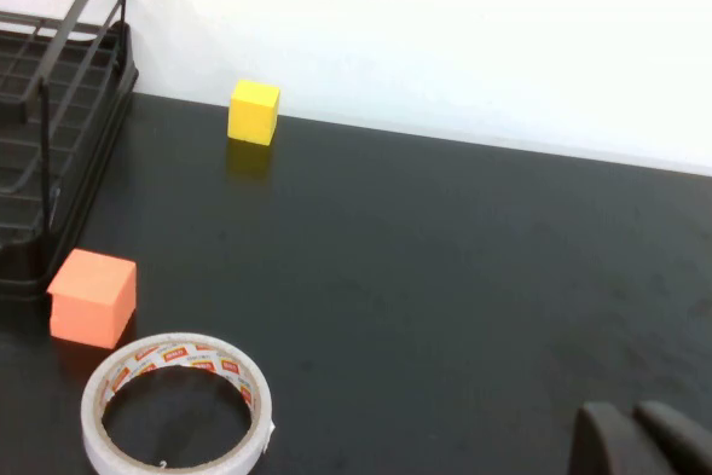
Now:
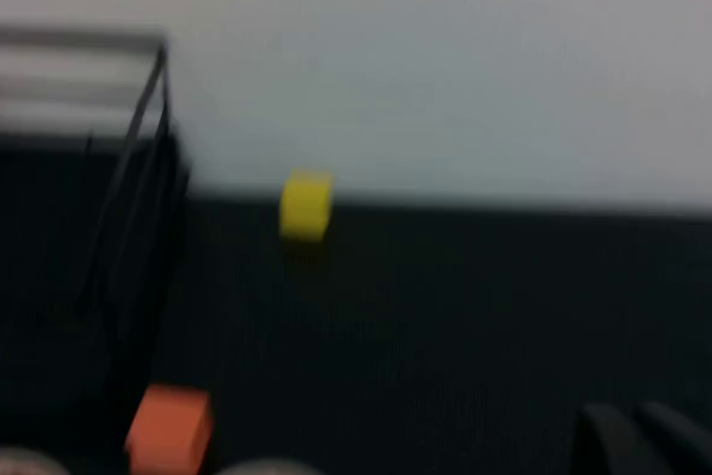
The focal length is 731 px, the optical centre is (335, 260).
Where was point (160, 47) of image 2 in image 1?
out of view
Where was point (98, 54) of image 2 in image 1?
out of view
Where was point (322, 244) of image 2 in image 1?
[267, 154]
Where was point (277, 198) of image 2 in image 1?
[227, 106]
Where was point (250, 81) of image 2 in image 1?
out of view
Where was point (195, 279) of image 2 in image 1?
[133, 168]
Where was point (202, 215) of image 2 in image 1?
[146, 114]
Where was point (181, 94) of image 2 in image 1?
out of view
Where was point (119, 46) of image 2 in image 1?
out of view
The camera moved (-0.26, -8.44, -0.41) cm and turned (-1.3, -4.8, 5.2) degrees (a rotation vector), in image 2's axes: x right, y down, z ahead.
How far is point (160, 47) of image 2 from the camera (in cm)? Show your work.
Same point in image 1: out of view, so can't triangulate
Depth ≈ 59.1 cm
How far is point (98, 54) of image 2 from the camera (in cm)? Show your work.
Same point in image 1: out of view, so can't triangulate
Depth ≈ 62.0 cm
